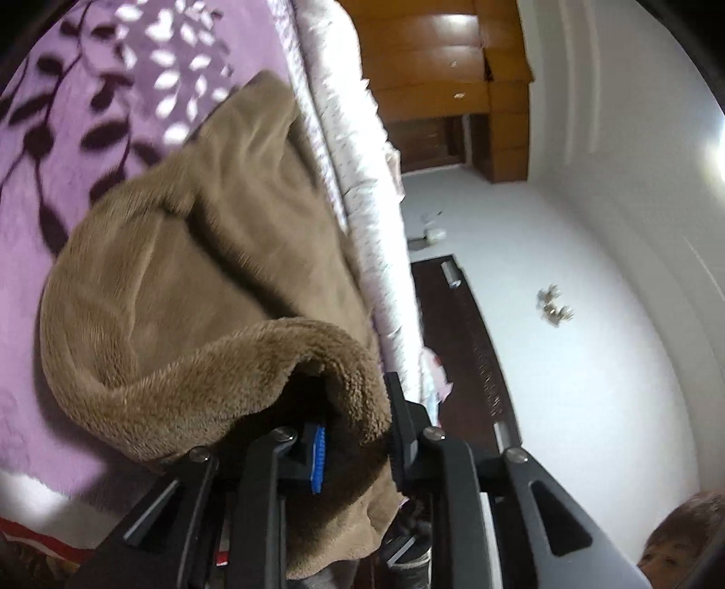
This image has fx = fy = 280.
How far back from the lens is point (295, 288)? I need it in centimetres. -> 19.9
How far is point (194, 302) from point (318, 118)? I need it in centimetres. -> 70.9
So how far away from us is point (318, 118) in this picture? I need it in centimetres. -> 62.4
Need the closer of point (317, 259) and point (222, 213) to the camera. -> point (222, 213)
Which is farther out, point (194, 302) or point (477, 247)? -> point (477, 247)
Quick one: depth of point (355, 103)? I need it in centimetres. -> 61.2
